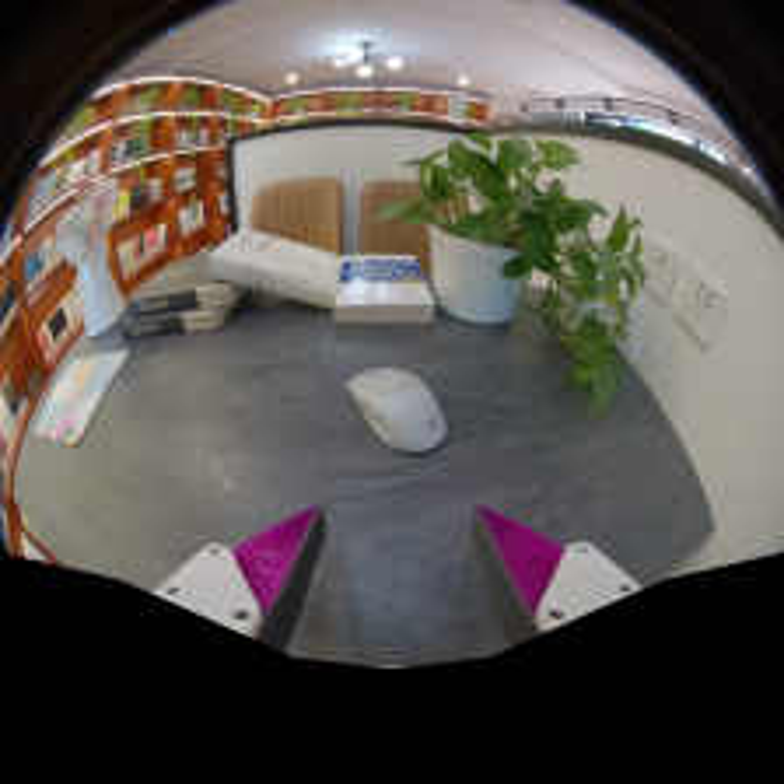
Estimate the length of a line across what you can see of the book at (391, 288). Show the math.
Actual size ≈ 13.7 cm
Edge pixels: (337, 288), (428, 288)
Size in pixels = 428 - 337 = 91 px
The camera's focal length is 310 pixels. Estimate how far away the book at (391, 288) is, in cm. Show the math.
Depth = focal length × actual size / size in pixels = 310 × 13.7 / 91 = 46.7 cm
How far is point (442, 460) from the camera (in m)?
0.267
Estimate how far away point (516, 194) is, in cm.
25.4
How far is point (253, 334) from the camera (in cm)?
39.6
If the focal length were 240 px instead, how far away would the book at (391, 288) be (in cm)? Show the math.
Depth = focal length × actual size / size in pixels = 240 × 13.7 / 91 = 36.1 cm
